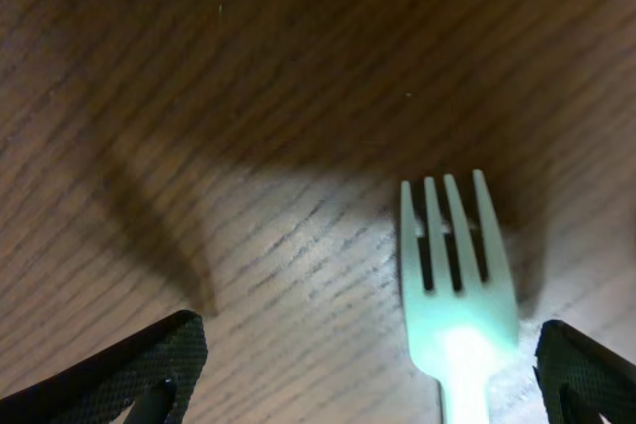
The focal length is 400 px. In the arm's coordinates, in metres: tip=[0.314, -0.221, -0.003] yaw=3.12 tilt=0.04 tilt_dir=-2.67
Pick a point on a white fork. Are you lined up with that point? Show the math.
White fork: at (456, 303)
Going straight down, the gripper lands at: (366, 322)
Gap right in the picture: about 0.020 m
Gap up in the picture: about 0.014 m
Picture right, in the arm's axes = (cos(yaw), sin(yaw)) = (cos(3.12), sin(3.12)) = (-1.000, 0.022)
Picture up, in the arm's axes = (-sin(yaw), cos(yaw)) = (-0.022, -1.000)
Move = gap right * picture right + gap up * picture up = 0.020 * (-1.000, 0.022) + 0.014 * (-0.022, -1.000) = (-0.020, -0.014) m
New position = tip + move = (0.314, -0.221) + (-0.020, -0.014) = (0.294, -0.235) m
Distance to move = sqrt((-0.020)^2 + (-0.014)^2) = 0.024 m
Lined up (within 0.02 m)? 0.024 >= 0.02, so no
